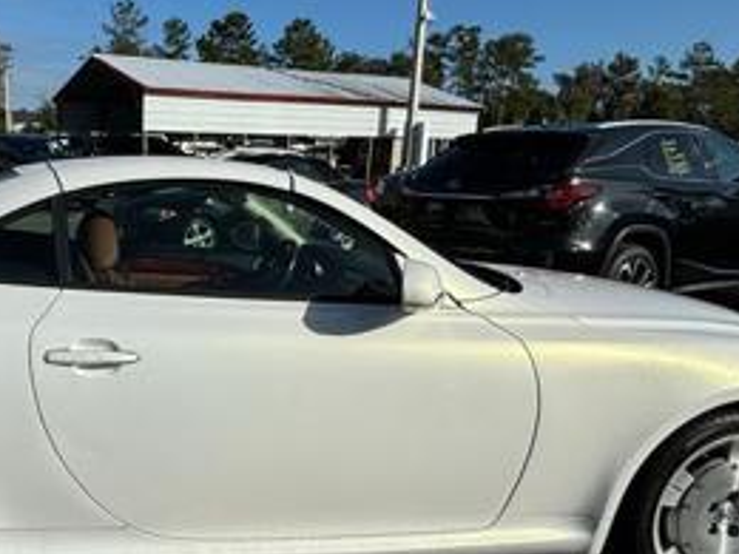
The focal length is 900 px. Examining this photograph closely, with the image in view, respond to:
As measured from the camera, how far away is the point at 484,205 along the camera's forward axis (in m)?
7.07

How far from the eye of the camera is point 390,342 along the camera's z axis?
2.75 metres

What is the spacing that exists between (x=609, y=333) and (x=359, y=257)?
82 centimetres

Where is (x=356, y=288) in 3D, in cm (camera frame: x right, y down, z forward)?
(-5, 4, 287)

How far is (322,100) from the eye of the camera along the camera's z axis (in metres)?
34.8

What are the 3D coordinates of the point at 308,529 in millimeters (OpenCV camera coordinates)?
(-189, 768, 2726)

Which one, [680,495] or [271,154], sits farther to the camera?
[271,154]

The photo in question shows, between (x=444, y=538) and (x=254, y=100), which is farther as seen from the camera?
(x=254, y=100)

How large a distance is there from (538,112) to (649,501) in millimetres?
73945

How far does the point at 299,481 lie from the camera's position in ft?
8.77

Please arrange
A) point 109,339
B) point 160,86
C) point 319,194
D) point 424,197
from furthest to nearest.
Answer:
point 160,86
point 424,197
point 319,194
point 109,339

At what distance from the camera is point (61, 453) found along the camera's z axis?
2390 millimetres

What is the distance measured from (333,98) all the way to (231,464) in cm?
3350

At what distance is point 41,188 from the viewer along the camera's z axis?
8.53 feet

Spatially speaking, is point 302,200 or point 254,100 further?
point 254,100

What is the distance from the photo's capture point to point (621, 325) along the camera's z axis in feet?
10.4

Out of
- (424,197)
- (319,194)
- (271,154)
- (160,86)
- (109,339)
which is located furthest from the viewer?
(160,86)

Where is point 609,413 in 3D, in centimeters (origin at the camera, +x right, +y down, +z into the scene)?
(72, 43, 304)

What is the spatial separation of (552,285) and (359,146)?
34250mm

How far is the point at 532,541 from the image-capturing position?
303cm

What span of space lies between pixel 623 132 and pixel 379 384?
5266mm

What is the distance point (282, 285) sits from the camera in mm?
2804

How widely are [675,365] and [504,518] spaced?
72cm
